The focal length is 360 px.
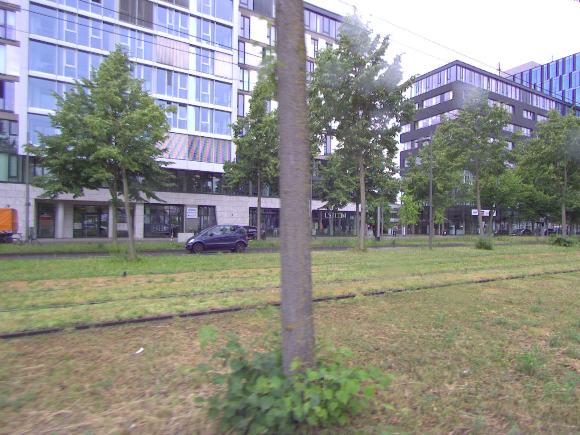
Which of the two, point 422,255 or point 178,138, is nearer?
point 422,255

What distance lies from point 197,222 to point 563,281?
3267cm

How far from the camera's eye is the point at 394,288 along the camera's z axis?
7.43 meters

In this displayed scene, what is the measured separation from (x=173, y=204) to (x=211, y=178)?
4719 millimetres

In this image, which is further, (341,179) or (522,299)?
(341,179)

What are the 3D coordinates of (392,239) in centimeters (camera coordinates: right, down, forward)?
(842, 171, 2904)

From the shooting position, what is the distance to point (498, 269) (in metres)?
10.3

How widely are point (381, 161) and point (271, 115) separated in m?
30.8

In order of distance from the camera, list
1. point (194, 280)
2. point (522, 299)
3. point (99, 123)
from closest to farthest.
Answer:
point (522, 299), point (194, 280), point (99, 123)

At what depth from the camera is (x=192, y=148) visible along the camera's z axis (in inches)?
1420

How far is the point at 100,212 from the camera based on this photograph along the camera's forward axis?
42.1m

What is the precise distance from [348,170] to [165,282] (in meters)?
25.5

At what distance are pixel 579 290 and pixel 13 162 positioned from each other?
38509 millimetres

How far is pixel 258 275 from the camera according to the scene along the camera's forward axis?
8.87m

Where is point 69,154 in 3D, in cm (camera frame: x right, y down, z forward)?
(-1289, -353, 2113)

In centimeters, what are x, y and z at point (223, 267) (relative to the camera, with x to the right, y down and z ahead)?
(-198, 144, 1068)

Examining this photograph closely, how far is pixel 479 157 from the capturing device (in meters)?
22.2

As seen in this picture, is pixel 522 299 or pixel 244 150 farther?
pixel 244 150

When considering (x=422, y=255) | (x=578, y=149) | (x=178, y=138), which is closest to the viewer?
(x=422, y=255)

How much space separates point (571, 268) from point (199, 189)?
33920mm

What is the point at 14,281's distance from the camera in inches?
308

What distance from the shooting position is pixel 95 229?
1412 inches

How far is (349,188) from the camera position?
29669 millimetres
